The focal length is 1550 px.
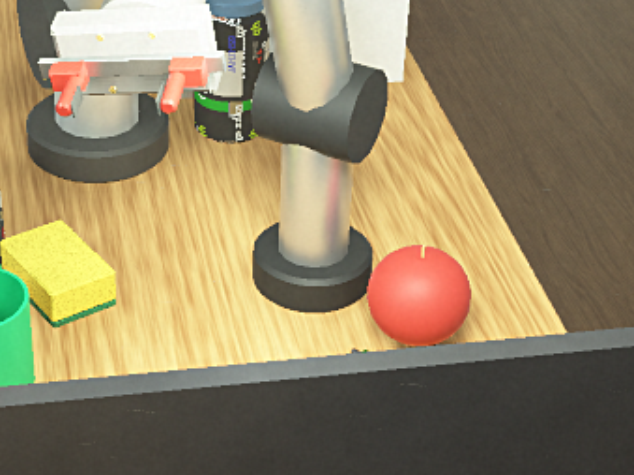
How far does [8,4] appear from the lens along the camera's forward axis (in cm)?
175.5

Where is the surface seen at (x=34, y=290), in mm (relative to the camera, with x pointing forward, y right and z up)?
(1273, -234, -45)

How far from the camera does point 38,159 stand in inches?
57.44

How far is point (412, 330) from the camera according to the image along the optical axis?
123.1 cm

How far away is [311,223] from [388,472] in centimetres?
26.6

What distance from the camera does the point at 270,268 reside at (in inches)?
50.86

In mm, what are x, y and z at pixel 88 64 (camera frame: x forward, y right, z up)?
(970, -144, 109)

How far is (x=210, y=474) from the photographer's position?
104.1 cm

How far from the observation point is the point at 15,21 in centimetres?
172.1

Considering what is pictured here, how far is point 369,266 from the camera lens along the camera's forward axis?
4.290ft

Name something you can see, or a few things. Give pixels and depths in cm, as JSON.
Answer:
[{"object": "sponge", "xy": [60, 273], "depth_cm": 126.9}, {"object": "jar", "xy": [244, 64], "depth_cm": 146.7}]

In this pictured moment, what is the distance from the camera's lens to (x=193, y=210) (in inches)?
55.90
